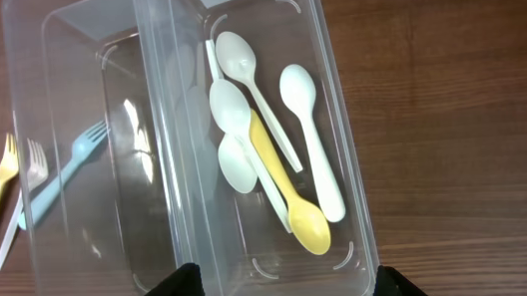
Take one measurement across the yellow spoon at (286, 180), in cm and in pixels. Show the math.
Physical span ~ 15.5 cm
Edges: (251, 110), (323, 253)
Apparent span = sqrt((323 - 251)**2 + (253 - 110)**2) = 160 px
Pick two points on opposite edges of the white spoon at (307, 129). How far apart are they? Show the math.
Physical span ~ 15.4 cm
Edges: (291, 65), (330, 221)
Apparent span = sqrt((330 - 291)**2 + (221 - 65)**2) = 161 px
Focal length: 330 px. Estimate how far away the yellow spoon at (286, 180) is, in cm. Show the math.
Distance from the camera = focal length * physical span / apparent span = 330 * 15.5 / 160 = 32.0 cm
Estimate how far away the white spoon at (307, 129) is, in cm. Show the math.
Distance from the camera = focal length * physical span / apparent span = 330 * 15.4 / 161 = 31.6 cm
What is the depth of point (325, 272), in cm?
30.8
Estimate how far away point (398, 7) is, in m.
0.315
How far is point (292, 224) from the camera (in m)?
0.301
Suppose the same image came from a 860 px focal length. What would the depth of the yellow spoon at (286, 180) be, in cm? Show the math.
Distance from the camera = focal length * physical span / apparent span = 860 * 15.5 / 160 = 83.3 cm
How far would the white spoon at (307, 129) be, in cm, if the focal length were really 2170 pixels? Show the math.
Distance from the camera = focal length * physical span / apparent span = 2170 * 15.4 / 161 = 207.6 cm
